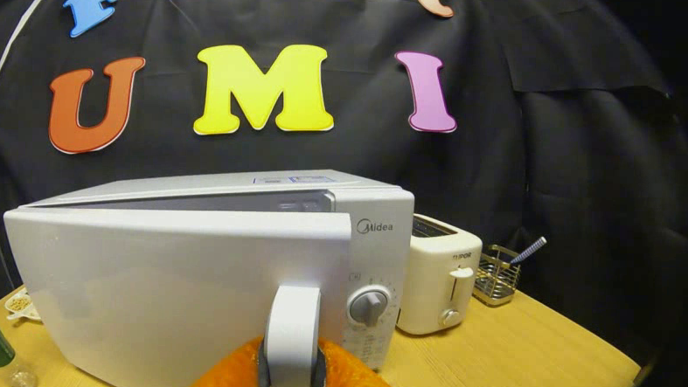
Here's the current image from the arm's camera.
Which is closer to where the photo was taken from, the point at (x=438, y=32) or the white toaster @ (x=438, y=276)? Closer: the white toaster @ (x=438, y=276)
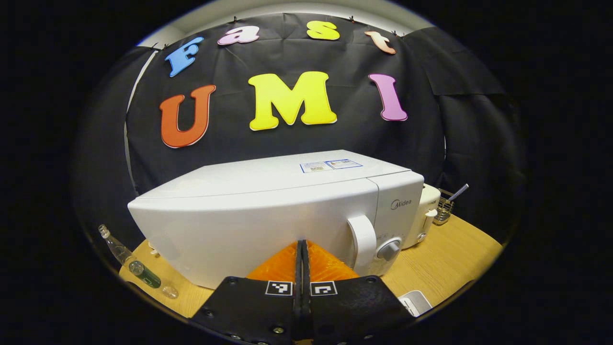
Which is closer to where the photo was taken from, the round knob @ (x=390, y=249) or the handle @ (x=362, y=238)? Closer: the handle
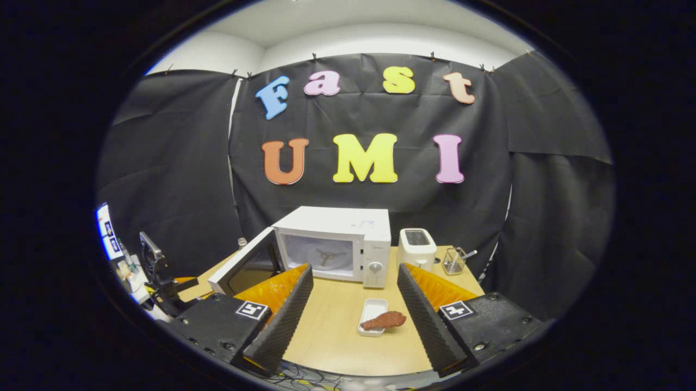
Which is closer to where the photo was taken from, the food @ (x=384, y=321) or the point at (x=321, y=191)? Closer: the food @ (x=384, y=321)
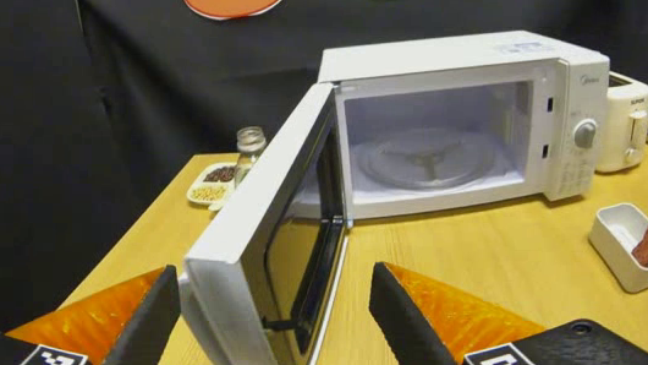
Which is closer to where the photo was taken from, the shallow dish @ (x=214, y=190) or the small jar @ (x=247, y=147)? Closer: the small jar
